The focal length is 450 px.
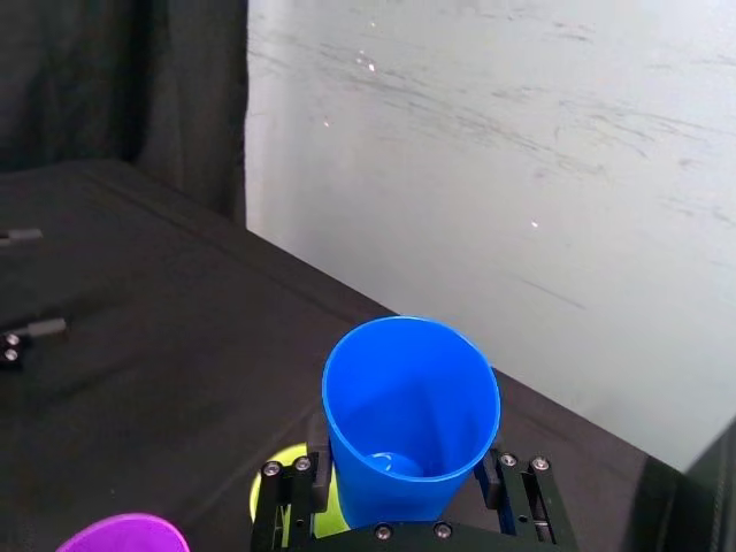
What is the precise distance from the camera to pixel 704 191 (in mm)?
499

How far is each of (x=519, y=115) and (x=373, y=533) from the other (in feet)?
1.924

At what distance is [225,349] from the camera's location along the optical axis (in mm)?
423

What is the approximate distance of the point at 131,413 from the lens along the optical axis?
0.354 metres

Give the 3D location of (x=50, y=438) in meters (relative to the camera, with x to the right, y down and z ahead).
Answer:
(-0.235, 0.113, 0.327)

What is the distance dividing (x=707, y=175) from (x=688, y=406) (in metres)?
0.310

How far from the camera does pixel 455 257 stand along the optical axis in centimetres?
74.0

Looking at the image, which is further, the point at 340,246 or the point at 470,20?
the point at 340,246

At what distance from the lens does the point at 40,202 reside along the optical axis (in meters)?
0.589

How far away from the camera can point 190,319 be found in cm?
45.0

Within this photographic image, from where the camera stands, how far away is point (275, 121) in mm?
875

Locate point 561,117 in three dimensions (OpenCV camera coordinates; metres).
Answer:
(0.236, -0.206, 0.561)

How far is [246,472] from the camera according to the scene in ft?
1.075

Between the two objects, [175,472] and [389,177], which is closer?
[175,472]

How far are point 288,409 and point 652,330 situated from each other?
0.491 metres

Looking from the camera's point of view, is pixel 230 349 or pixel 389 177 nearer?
pixel 230 349

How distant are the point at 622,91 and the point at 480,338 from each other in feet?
1.386
